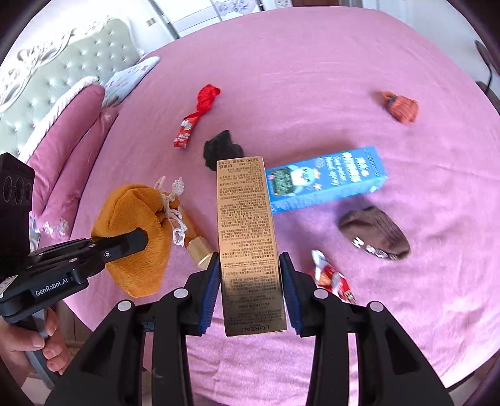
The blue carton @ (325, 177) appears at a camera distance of 20.7 cm.
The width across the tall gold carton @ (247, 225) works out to 3.5 cm.
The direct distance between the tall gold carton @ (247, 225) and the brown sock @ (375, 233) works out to 16.6 cm.
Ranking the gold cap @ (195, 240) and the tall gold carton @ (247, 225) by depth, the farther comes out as the gold cap.
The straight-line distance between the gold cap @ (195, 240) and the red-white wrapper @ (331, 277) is 17.9 cm.
